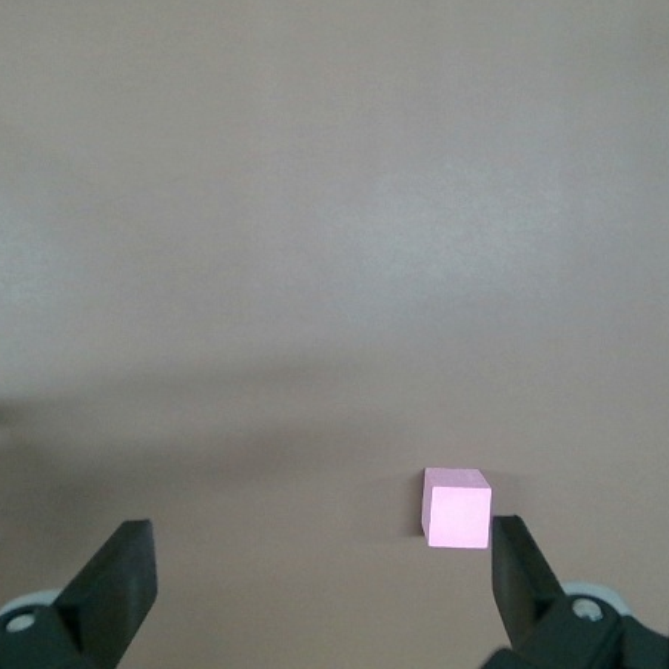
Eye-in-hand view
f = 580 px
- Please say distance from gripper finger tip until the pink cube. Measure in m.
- 0.437 meters
